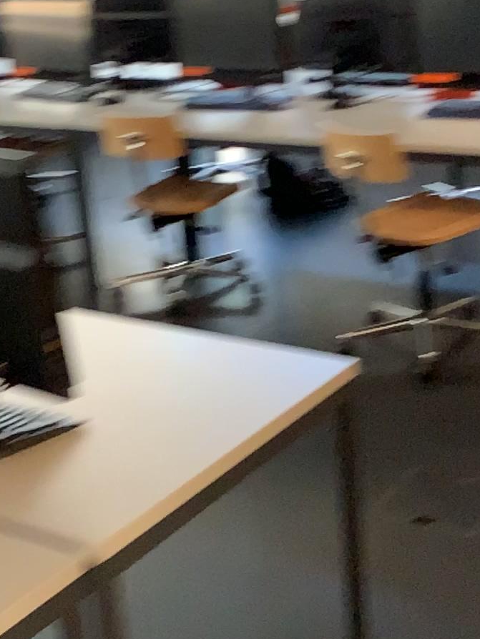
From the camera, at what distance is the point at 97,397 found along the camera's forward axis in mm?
2046

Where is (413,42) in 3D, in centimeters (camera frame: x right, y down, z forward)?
(65, -103, 419)

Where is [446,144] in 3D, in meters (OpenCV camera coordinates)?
(0.66, -0.56, 3.62)

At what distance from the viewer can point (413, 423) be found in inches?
139

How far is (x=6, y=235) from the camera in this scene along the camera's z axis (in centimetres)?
162

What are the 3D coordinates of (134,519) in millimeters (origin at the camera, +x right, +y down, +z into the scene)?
(-147, 282, 1618)

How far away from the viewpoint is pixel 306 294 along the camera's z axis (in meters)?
4.63

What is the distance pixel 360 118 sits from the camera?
158 inches

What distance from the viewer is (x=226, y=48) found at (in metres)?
4.57

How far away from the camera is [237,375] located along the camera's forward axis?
6.85 feet

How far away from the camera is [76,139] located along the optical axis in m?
4.42

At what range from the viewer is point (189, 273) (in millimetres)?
4745
